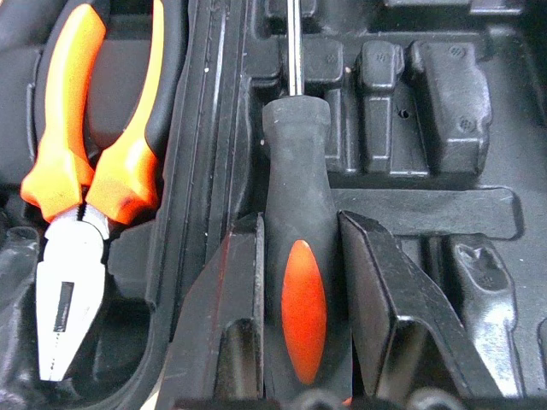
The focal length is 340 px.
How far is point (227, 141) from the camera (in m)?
0.108
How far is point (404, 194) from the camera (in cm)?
12.0
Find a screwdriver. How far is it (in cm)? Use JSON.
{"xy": [296, 255], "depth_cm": 8.0}
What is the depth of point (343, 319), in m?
0.078
